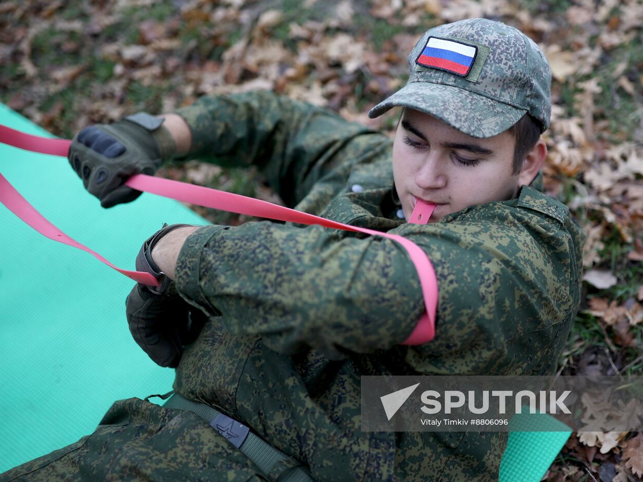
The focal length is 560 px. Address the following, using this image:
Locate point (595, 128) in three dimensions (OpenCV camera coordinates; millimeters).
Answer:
(1637, -673, 3309)

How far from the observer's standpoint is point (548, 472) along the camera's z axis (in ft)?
7.38

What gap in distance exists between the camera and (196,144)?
2.77 meters

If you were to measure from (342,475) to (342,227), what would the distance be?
74cm

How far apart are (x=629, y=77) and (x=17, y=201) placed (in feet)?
11.4

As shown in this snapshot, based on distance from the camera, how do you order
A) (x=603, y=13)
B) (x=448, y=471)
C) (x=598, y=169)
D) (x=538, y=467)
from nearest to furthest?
(x=448, y=471) → (x=538, y=467) → (x=598, y=169) → (x=603, y=13)

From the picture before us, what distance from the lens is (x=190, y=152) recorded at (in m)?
2.79

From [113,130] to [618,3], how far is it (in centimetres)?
340

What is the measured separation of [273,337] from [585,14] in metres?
3.53

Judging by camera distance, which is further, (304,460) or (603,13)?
(603,13)

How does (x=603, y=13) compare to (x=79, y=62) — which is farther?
(x=79, y=62)

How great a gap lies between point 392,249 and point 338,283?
0.65 ft

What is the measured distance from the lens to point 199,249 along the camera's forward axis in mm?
1564

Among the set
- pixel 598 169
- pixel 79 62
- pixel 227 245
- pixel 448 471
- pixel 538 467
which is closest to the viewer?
pixel 227 245

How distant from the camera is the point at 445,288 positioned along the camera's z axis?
57.0 inches

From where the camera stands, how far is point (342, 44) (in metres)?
4.04

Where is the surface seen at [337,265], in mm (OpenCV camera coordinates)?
(41, 61, 1409)

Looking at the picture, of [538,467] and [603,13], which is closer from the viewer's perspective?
[538,467]

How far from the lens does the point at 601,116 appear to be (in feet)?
11.0

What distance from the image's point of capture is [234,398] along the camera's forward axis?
1.80 meters

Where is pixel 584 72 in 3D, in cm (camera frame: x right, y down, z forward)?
(167, -107, 352)

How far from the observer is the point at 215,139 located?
281 cm

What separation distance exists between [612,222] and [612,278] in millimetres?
301
